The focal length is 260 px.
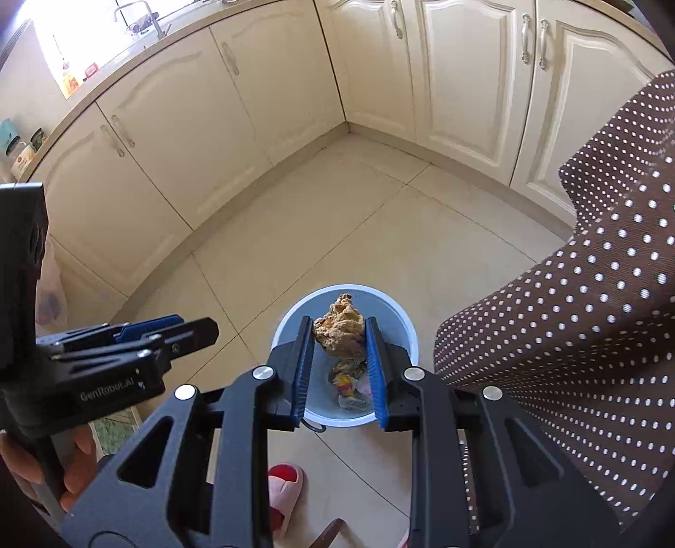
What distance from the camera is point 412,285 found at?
27.91 inches

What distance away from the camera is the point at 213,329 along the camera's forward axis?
14.6 cm

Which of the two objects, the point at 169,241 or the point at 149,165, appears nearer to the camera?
the point at 149,165

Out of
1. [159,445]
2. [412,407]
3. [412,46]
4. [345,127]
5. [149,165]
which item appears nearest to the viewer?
[159,445]

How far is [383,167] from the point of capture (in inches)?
39.83

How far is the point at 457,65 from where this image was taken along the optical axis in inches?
21.31

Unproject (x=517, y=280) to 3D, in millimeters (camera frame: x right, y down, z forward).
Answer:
(145, 17, 175)

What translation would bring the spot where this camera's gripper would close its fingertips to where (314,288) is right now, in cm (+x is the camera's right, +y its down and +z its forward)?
(-7.5, 4.8, 63.8)

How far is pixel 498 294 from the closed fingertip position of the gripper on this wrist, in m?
0.161

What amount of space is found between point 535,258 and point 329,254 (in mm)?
674

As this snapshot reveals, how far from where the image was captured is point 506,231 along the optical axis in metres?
0.730

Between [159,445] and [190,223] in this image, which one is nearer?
[159,445]

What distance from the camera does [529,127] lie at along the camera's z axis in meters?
0.511

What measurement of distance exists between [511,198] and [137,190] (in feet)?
4.250

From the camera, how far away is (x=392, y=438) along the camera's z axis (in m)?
0.494

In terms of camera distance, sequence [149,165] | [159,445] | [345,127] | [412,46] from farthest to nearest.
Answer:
[345,127] → [149,165] → [412,46] → [159,445]

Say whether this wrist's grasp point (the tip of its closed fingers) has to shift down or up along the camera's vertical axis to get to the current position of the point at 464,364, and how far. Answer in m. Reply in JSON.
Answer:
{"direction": "down", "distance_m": 0.077}

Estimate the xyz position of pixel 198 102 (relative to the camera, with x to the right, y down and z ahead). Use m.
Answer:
(-0.469, -0.523, 0.656)

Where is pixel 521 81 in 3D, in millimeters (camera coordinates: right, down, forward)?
(474, -463, 427)

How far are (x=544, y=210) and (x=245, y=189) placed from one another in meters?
1.131

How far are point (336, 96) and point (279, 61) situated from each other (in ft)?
1.116

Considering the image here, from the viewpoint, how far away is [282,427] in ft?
0.212

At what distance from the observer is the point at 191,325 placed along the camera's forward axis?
13.3cm

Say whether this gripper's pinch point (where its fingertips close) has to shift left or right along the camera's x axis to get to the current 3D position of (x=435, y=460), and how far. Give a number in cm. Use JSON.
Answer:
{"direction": "right", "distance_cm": 2.1}

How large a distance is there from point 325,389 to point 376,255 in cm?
42.0

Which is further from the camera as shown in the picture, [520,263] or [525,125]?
[520,263]

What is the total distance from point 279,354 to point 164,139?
896 millimetres
